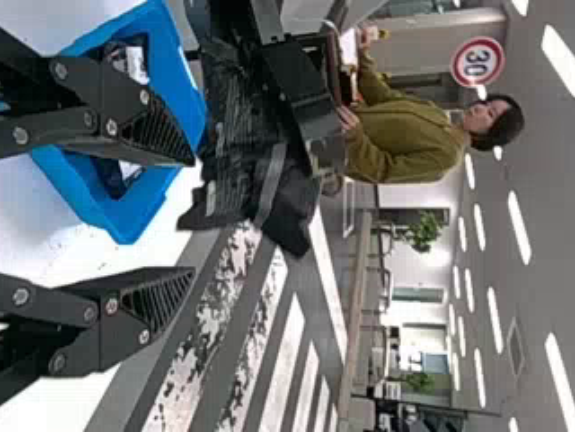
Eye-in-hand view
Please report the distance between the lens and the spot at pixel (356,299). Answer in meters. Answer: Close to 7.561 m.
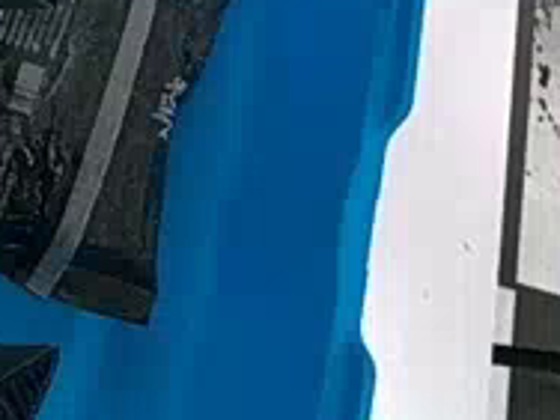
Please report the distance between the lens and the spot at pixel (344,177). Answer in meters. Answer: Close to 0.229 m.
